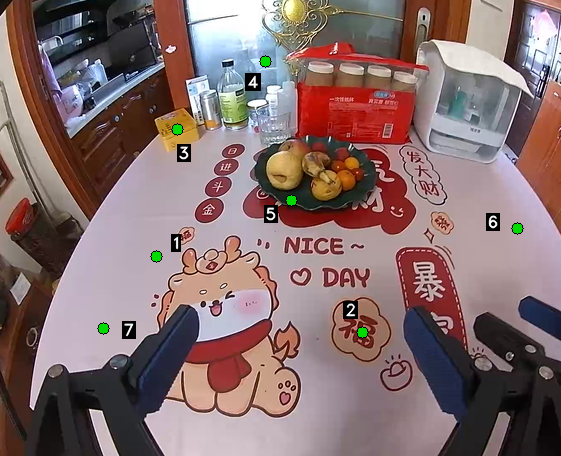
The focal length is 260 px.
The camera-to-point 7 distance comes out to 31.7 centimetres.
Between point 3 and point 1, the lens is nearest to point 1.
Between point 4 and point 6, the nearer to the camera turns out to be point 6.
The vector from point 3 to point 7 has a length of 51.1 centimetres.
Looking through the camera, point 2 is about 30.1 centimetres away.
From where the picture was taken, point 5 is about 44.9 centimetres away.
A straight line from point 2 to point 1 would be 34.5 centimetres long.
